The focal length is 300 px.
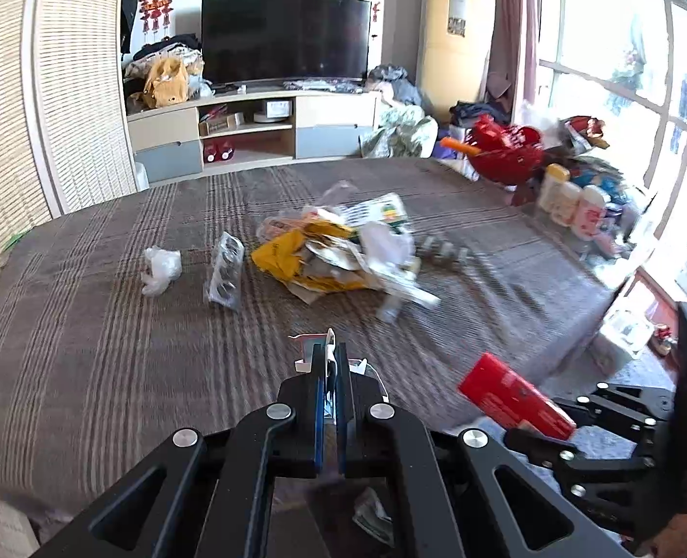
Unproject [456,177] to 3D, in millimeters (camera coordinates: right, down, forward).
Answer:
(243, -215, 582)

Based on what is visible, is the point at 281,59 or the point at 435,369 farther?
the point at 281,59

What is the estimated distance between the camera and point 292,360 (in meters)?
0.226

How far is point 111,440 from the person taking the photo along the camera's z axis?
0.146 metres

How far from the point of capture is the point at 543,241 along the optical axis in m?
0.410

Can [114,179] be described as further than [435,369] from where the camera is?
Yes

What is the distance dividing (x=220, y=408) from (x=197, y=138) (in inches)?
57.73

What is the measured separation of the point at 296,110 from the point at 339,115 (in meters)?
0.242

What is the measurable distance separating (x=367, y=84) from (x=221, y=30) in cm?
98.5

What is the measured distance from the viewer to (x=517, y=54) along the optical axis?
49.01 inches

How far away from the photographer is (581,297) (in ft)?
1.015

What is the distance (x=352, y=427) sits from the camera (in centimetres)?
7.5

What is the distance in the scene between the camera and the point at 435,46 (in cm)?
144.4

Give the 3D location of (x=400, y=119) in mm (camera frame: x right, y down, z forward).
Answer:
(349, -950, 1587)

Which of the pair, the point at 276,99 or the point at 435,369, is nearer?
the point at 435,369

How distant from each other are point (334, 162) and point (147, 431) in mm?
569

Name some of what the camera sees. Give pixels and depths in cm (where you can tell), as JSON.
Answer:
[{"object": "brown striped table", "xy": [86, 353], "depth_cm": 19.7}, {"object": "white wrapper", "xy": [325, 348]}]

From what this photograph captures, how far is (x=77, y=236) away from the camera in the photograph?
34.1 cm
